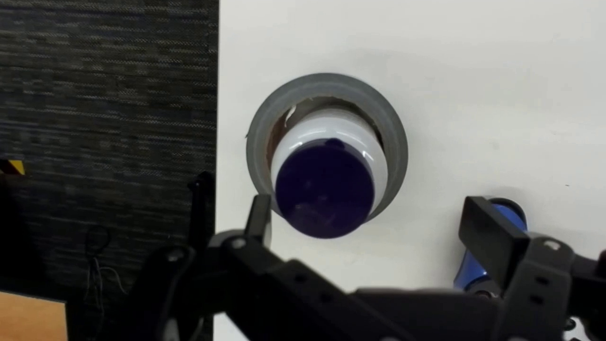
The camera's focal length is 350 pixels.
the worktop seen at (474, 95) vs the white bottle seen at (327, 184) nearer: The white bottle
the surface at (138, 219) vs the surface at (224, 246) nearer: The surface at (224, 246)
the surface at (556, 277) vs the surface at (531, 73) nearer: The surface at (556, 277)
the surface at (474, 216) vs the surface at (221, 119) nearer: The surface at (474, 216)
